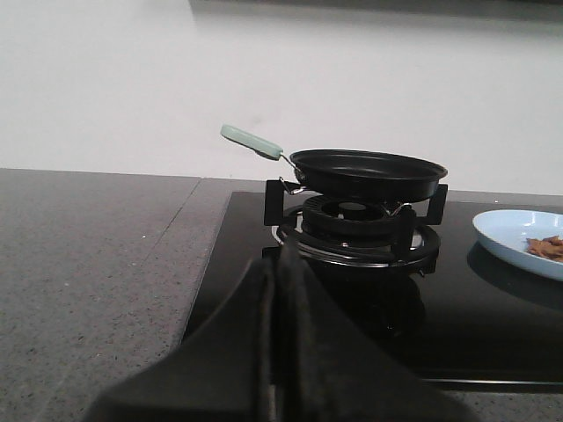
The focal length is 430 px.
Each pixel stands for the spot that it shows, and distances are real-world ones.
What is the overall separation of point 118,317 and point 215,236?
0.177 meters

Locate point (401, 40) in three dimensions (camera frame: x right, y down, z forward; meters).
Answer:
(0.190, -0.241, 0.692)

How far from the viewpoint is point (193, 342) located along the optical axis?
0.073 m

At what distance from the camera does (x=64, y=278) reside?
14.48 inches

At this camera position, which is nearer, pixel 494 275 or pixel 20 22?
pixel 494 275

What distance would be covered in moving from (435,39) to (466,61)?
0.211 ft

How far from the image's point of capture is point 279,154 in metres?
0.413

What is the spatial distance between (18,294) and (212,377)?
342 mm

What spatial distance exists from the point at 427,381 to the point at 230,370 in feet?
0.835

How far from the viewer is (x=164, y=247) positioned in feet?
1.444

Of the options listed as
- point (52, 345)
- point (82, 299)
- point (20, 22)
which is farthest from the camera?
point (20, 22)

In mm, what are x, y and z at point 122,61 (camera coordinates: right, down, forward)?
(-254, -208, 692)

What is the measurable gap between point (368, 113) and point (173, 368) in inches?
27.45

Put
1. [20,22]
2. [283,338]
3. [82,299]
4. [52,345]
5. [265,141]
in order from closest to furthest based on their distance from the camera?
[283,338] → [52,345] → [82,299] → [265,141] → [20,22]

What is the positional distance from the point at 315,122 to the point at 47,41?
1.446ft

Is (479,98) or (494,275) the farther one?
(479,98)

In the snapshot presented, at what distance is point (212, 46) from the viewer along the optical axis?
2.260ft

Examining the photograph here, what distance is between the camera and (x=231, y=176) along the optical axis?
29.54 inches

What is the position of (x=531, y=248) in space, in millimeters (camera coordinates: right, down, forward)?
(266, 61, 463)

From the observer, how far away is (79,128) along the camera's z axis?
2.362ft

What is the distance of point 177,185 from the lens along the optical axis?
68.8cm

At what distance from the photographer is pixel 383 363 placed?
69mm

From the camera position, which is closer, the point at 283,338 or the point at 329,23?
the point at 283,338
